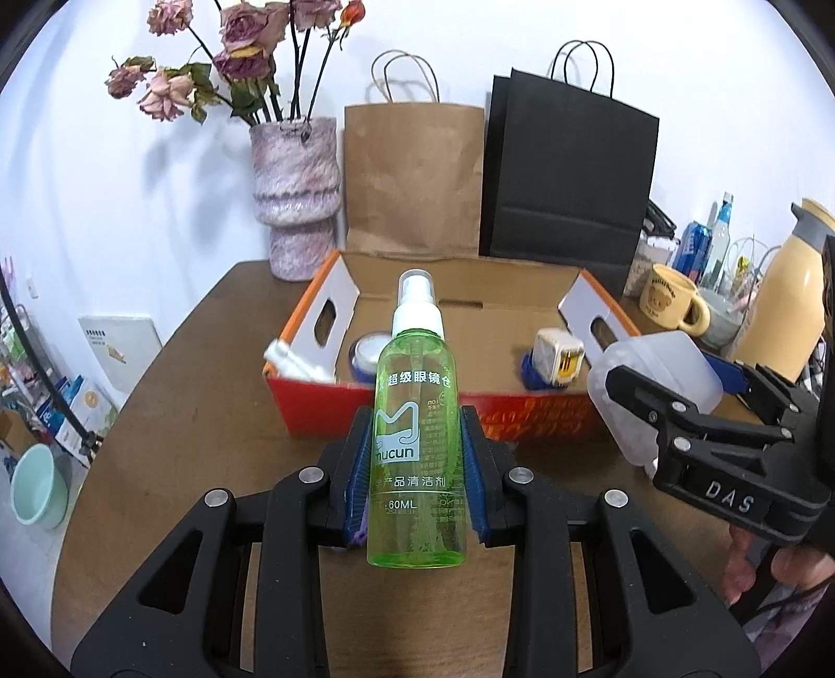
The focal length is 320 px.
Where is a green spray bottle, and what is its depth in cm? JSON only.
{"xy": [418, 509], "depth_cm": 8.2}
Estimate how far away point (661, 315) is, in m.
0.407
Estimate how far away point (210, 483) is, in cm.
19.2
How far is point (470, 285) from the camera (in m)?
0.403
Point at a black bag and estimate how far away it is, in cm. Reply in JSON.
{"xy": [569, 156], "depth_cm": 35.2}
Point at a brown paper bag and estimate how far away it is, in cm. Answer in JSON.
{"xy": [413, 158], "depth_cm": 40.3}
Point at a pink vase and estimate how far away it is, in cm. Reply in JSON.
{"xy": [297, 194], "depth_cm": 36.9}
